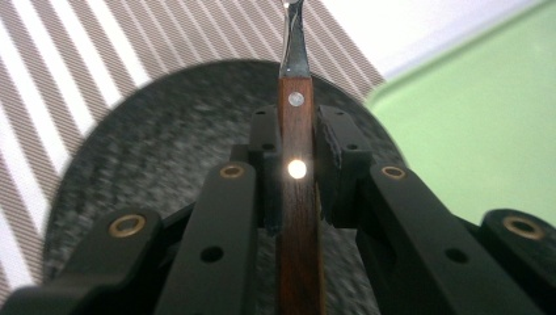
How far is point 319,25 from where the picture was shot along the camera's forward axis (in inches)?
9.05

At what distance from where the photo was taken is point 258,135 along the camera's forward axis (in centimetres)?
9.2

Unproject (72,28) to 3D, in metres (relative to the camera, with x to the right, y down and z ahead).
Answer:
(-0.150, -0.094, 0.205)

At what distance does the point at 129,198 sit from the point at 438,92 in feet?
0.74

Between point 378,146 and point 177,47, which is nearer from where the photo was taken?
point 378,146

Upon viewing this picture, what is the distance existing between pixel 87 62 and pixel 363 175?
0.21m

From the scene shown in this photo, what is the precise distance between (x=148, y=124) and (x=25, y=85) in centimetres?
9.6

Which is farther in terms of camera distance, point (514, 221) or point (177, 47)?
point (177, 47)

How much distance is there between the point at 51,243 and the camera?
0.14m

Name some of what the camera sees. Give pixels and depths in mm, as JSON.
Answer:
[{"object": "wooden handle", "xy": [297, 197], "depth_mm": 95}]

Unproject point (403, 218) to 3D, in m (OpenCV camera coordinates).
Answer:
(0.028, 0.013, 0.063)

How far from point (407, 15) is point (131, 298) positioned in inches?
10.84

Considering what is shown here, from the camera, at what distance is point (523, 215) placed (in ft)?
0.22

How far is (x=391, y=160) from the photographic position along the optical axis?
180mm

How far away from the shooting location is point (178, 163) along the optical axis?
0.564 feet

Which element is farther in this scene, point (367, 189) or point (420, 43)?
point (420, 43)

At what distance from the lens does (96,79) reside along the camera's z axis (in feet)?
0.64

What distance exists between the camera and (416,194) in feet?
0.23
